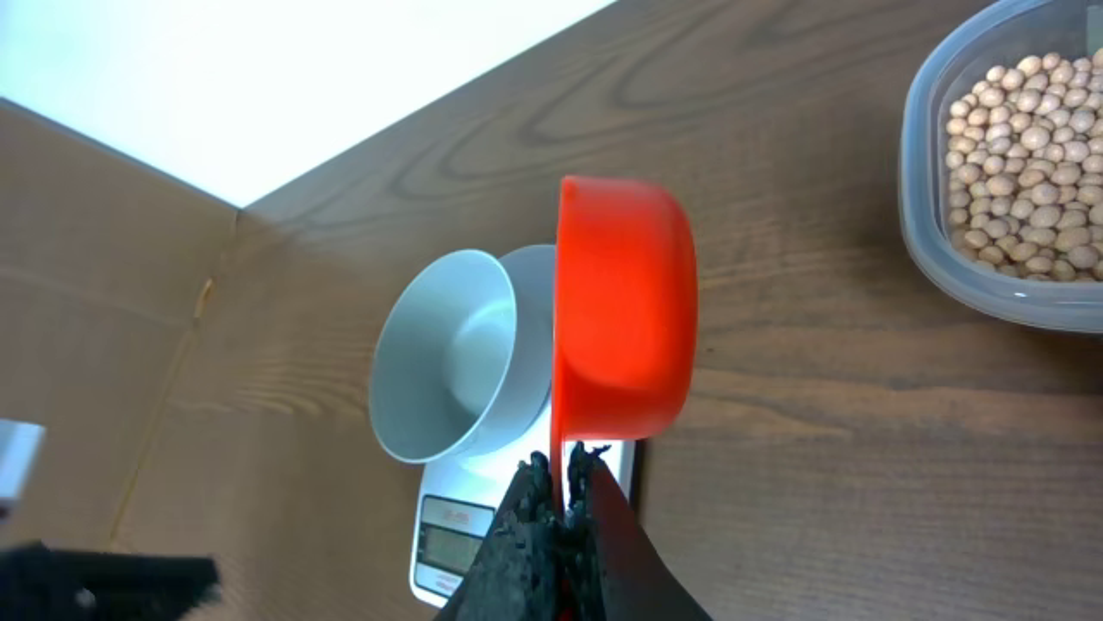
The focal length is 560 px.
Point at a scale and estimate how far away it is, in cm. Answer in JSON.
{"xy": [466, 483], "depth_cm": 34.0}
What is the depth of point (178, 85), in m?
0.675
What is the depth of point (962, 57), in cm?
19.4
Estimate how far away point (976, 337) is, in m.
0.217
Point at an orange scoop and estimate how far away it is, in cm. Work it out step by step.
Pixel: (626, 264)
Edges: (555, 339), (693, 343)
Span in pixels = sqrt((693 - 555)**2 + (343 - 339)**2) = 138 px
Physical span ~ 2.4 cm
Distance = focal length * physical span / span in pixels = 560 * 2.4 / 138 = 9.7 cm
